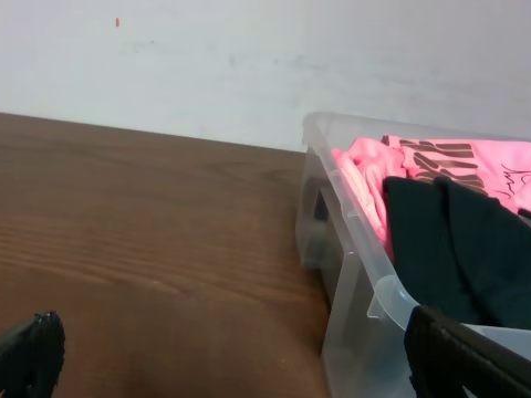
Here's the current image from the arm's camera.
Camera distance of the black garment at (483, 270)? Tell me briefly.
It's about 21.2 cm away.
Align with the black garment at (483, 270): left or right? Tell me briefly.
It's right for the black garment at (483, 270).
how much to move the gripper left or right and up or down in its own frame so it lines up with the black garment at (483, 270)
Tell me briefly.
Shift 15.5 cm to the right and 5.9 cm down.
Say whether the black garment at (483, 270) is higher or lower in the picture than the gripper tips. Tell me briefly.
The black garment at (483, 270) is higher in the picture.
